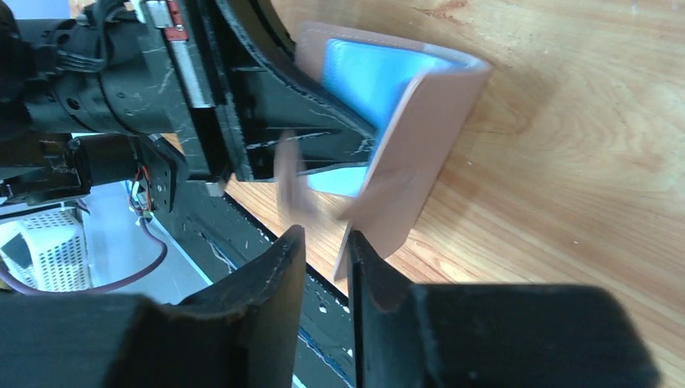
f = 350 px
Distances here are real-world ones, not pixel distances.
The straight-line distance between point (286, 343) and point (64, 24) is 7.0 in.
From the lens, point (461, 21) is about 6.6 in away.
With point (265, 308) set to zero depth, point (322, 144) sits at 4.2 in.
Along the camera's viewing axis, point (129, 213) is 21.8 in out.
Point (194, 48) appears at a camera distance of 5.2 in.
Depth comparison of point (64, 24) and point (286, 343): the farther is point (64, 24).
